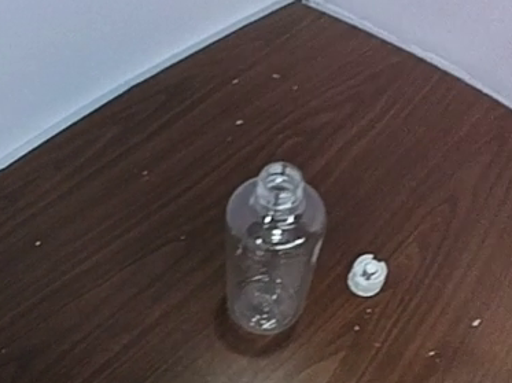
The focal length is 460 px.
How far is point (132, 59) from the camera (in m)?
0.632
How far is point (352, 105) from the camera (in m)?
0.584
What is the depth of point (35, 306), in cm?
42.0
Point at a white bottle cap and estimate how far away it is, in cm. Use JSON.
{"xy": [368, 273], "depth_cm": 40.2}
